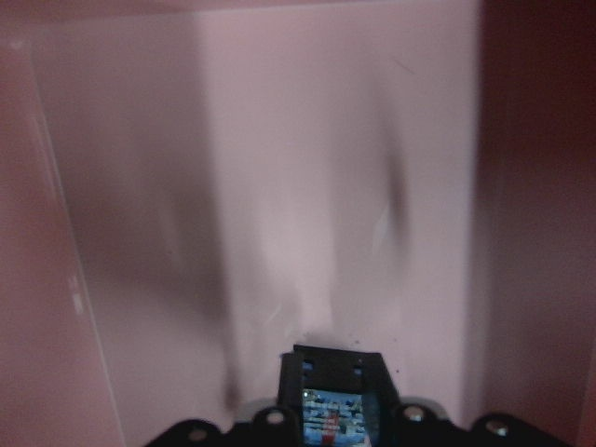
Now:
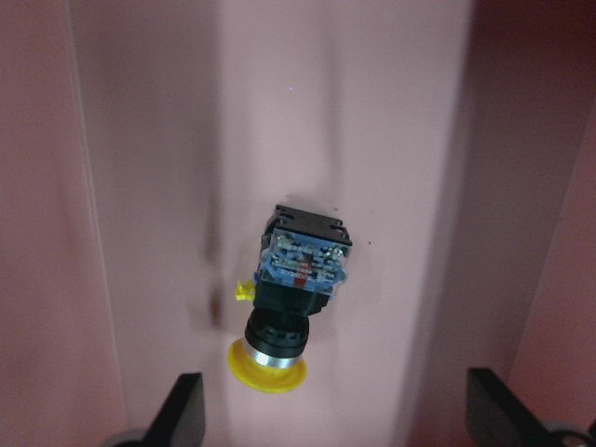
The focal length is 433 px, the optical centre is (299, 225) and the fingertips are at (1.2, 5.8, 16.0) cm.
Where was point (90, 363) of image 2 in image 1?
out of view
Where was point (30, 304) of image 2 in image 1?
out of view
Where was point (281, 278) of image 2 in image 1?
[307, 437]
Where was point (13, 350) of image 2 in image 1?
out of view
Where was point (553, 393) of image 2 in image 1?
out of view
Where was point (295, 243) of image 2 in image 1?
[319, 400]
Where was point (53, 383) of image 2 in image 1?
out of view
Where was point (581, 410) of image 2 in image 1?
out of view
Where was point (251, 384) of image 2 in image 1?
out of view
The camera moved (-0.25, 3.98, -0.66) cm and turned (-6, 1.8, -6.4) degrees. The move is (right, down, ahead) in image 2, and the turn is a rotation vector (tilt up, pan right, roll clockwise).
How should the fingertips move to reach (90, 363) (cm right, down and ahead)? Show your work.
Match in image 1: out of view, so can't triangulate
Estimated depth ≈ 19.9 cm
Right of the camera = (x − centre x) × depth / focal length = (90 − 299) × 19.9 / 433 = -9.6 cm
Down from the camera = (y − centre y) × depth / focal length = (363 − 225) × 19.9 / 433 = 6.3 cm
From the fingertips = (right, down, depth) − fingertips = (-9.6, 6.3, 19.9) − (1.2, 5.8, 16.0) = (-10.8, 0.5, 3.9) cm
If I closed now, would that point be between the fingertips? no
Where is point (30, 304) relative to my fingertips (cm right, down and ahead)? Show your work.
Match in image 1: out of view, so can't triangulate
Estimated depth ≈ 15.0 cm
Right of the camera = (x − centre x) × depth / focal length = (30 − 299) × 15.0 / 433 = -9.3 cm
Down from the camera = (y − centre y) × depth / focal length = (304 − 225) × 15.0 / 433 = 2.7 cm
From the fingertips = (right, down, depth) − fingertips = (-9.3, 2.7, 15.0) − (1.2, 5.8, 16.0) = (-10.5, -3.1, -1.0) cm
If I closed now, would that point be between the fingertips? no
